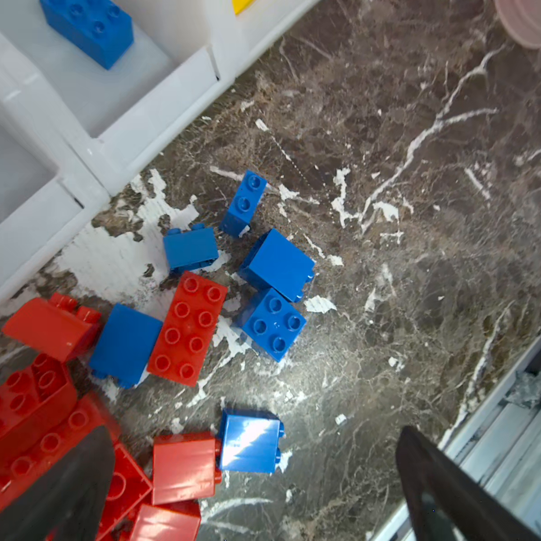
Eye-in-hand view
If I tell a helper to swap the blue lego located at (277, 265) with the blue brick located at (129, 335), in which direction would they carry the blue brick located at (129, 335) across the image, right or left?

right

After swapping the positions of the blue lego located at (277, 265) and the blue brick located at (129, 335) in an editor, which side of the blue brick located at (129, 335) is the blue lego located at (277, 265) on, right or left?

left

